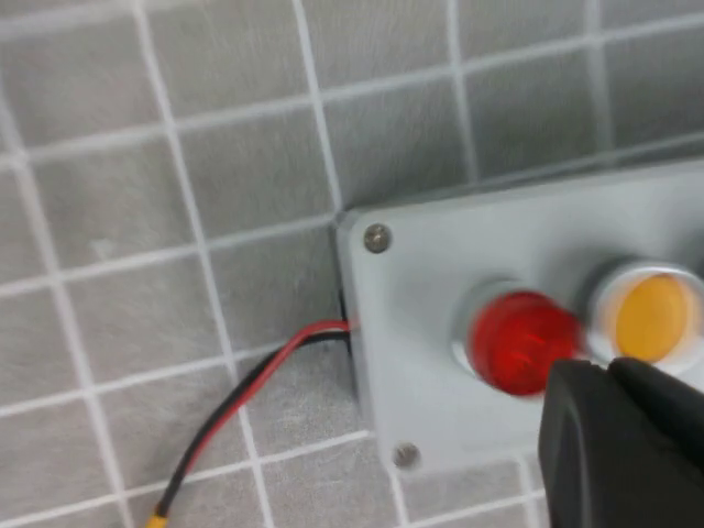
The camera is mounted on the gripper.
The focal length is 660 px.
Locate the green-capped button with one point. no green-capped button visible
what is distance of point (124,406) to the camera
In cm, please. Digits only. 23.3
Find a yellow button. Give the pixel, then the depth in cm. (657,317), 16.4 centimeters
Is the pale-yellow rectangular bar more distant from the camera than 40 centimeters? can't see any pale-yellow rectangular bar
